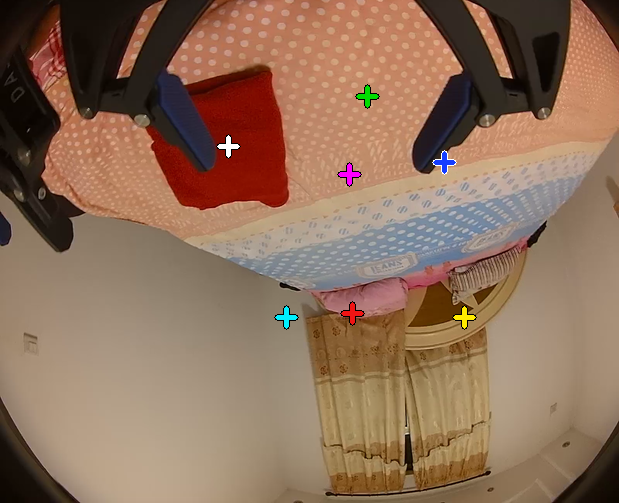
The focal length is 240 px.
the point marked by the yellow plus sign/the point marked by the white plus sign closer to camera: the point marked by the white plus sign
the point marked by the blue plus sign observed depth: 0.44 m
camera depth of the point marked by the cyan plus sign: 2.09 m
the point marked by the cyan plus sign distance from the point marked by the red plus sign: 0.71 m
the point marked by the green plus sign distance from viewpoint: 0.28 m
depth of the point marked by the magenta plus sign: 0.45 m
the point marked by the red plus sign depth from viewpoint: 1.67 m
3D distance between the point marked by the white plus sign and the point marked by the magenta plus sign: 0.25 m
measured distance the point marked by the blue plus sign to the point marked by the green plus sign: 0.26 m
